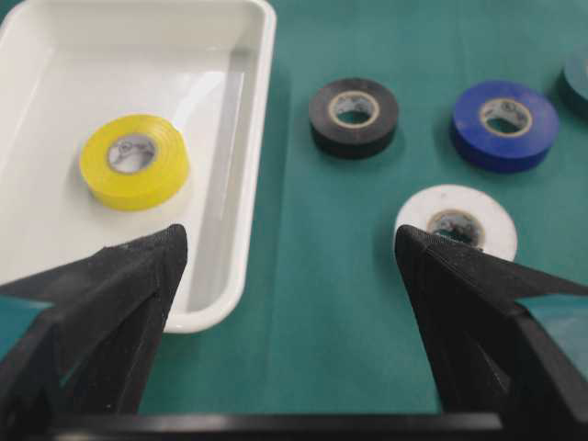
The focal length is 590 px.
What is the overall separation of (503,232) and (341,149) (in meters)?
0.127

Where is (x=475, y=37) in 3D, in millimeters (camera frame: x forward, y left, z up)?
(502, -163, 154)

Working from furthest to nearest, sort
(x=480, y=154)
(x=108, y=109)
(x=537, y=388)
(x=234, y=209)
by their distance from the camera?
(x=108, y=109)
(x=480, y=154)
(x=234, y=209)
(x=537, y=388)

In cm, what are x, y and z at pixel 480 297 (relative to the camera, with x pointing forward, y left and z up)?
(10.8, -3.6, -1.5)

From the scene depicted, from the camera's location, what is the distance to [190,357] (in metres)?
0.358

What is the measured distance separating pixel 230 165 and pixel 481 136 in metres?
0.184

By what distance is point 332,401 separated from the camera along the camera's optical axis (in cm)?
34.0

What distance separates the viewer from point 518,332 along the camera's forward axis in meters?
0.094

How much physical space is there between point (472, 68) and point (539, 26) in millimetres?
83

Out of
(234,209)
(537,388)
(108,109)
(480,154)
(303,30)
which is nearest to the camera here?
(537,388)

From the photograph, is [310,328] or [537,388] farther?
[310,328]

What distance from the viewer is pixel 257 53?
45.9 cm

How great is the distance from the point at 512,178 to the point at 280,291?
0.614 ft

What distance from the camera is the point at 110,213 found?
417mm

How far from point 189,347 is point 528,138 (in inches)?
10.85

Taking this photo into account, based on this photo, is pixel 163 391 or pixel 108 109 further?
pixel 108 109

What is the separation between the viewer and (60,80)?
494mm

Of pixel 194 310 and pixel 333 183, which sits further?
pixel 333 183

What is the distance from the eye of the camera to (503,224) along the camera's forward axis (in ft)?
1.239

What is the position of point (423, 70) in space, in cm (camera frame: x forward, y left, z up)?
(48.3, -11.3, 12.1)

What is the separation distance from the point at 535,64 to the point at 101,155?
35.3cm

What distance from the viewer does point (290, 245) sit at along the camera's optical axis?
0.398 m

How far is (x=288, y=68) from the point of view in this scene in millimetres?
492
